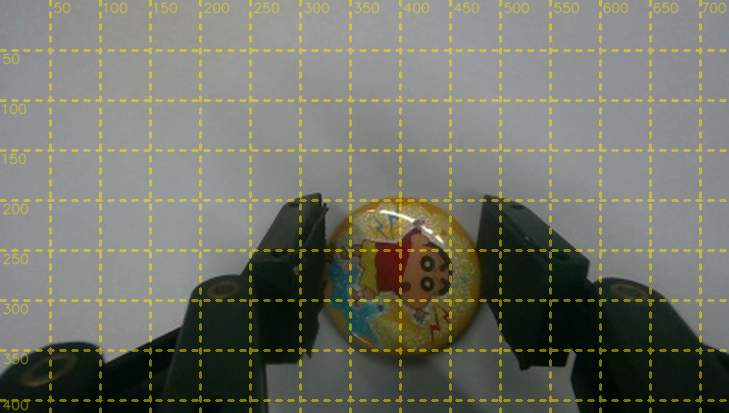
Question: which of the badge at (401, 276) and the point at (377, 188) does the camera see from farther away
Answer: The point at (377, 188) is farther.

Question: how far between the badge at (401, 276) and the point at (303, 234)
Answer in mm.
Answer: About 26 mm.

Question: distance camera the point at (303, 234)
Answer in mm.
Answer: That's 78 mm.

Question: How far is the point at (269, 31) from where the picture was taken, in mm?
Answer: Its depth is about 140 mm.

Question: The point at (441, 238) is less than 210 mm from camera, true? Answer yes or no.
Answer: Yes.

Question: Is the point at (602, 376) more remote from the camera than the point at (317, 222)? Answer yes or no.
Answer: No.

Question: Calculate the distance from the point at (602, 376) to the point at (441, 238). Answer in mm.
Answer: Roughly 41 mm.

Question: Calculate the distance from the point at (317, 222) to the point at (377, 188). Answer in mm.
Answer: Looks like 38 mm.

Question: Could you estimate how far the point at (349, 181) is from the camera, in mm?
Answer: That's 120 mm.

